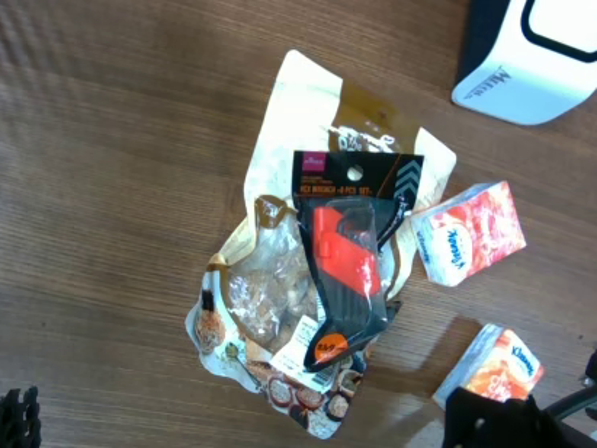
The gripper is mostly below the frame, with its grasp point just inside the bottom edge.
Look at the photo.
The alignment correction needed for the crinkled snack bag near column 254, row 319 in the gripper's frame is 0.3 centimetres left and 8.7 centimetres down.
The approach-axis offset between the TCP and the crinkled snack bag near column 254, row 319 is 17.3 centimetres.
